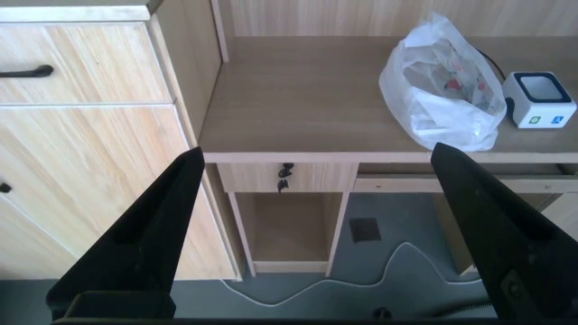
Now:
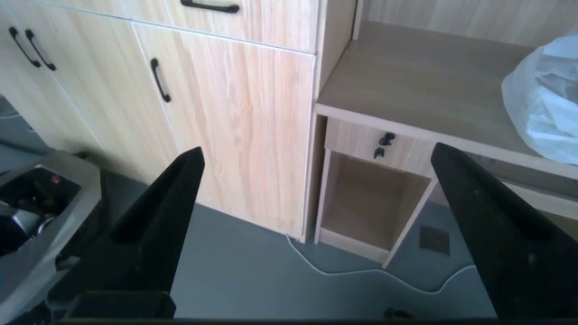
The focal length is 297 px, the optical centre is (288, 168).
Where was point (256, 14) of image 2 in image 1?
[80, 72]
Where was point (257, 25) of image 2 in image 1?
[87, 84]
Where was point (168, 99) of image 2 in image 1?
[7, 189]
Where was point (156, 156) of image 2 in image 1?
[27, 250]
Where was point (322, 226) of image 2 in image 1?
[254, 259]
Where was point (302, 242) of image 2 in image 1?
[240, 280]
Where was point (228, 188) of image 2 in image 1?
hidden
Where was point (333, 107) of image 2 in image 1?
[219, 153]
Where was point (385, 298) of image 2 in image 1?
[336, 308]
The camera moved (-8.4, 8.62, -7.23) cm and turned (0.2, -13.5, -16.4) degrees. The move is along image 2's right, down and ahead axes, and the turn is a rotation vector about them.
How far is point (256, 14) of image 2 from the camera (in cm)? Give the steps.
Same point in image 1: (80, 72)
Lens distortion: small
Corrected for the turn = (80, 72) rotated by (-0.2, 13.5, 16.4) degrees = (200, 44)
Parallax in x = 200 - 256 = -56 px
Pixels from centre = 200 - 288 = -88 px
Depth = (focal length × move right - pixels from centre × move ahead) / parallax = (297 × (-8.4) - (-88) × (-7.23)) / (-56) = (-2494.8 - 636.24) / (-56) = -3131.04 / (-56) = 55.9 cm
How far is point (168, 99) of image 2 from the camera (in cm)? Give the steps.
Same point in image 1: (7, 189)
Lens distortion: small
Corrected for the turn = (7, 189) rotated by (-0.2, 13.5, 16.4) degrees = (121, 128)
Parallax in x = 121 - 168 = -47 px
Pixels from centre = 121 - 288 = -167 px
Depth = (focal length × move right - pixels from centre × move ahead) / parallax = (297 × (-8.4) - (-167) × (-7.23)) / (-47) = (-2494.8 - 1207.41) / (-47) = -3702.21 / (-47) = 78.8 cm
